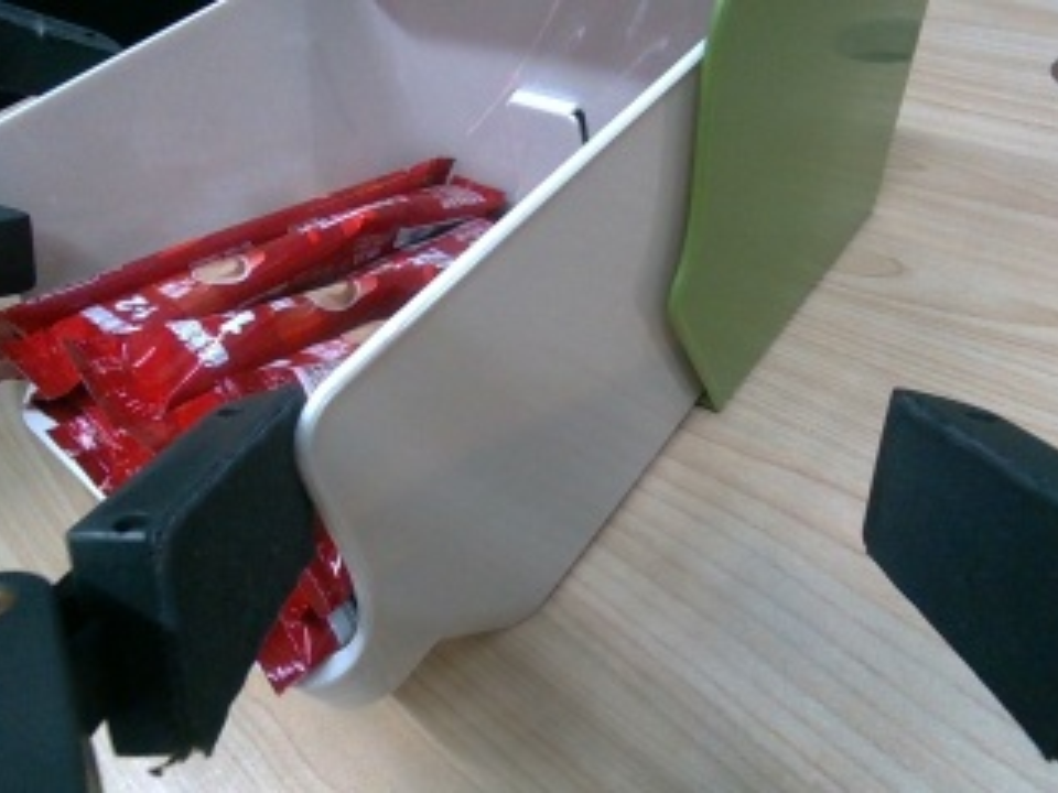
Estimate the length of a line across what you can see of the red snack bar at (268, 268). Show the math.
Real span: about 13.8 cm
Opposite edges: (24, 372), (474, 182)
Span in pixels = sqrt((474 - 24)^2 + (372 - 182)^2) = 488 px
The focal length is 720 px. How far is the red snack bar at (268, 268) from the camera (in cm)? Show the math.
Distance from the camera = focal length * real span / span in pixels = 720 * 13.8 / 488 = 20.4 cm
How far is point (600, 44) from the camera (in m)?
0.19
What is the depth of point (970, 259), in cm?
24.7
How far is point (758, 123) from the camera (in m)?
0.15
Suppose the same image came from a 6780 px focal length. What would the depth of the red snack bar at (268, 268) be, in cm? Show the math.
Distance from the camera = focal length * real span / span in pixels = 6780 * 13.8 / 488 = 191.7 cm
